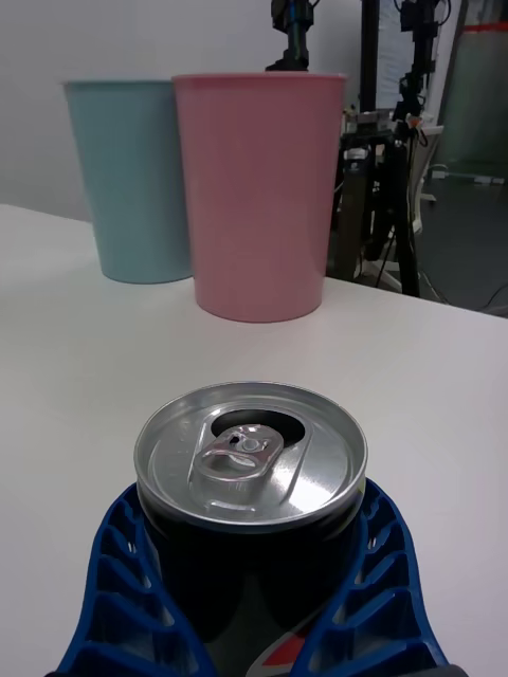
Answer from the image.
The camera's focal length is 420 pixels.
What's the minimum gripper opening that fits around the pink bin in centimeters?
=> roughly 14.2cm
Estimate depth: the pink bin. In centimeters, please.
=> roughly 35.4cm
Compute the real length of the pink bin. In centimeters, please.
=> roughly 21.5cm
